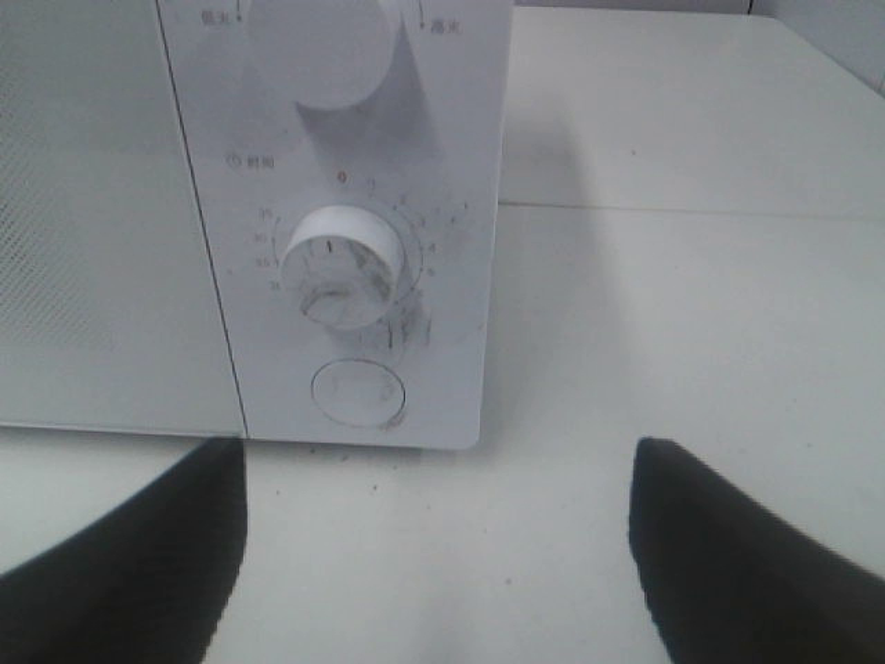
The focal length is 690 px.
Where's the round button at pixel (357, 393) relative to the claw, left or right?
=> Left
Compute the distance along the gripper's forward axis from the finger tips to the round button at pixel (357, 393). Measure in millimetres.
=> 133 millimetres
